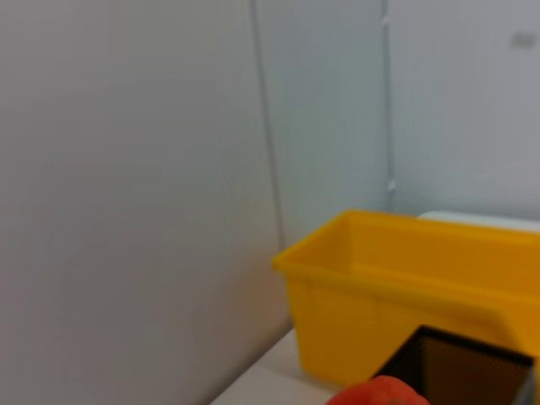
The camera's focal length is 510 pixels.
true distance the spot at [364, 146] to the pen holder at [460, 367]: 0.49 m.
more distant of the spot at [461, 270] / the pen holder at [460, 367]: The spot at [461, 270].
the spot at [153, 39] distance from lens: 0.37 m.
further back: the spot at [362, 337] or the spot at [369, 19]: The spot at [369, 19].
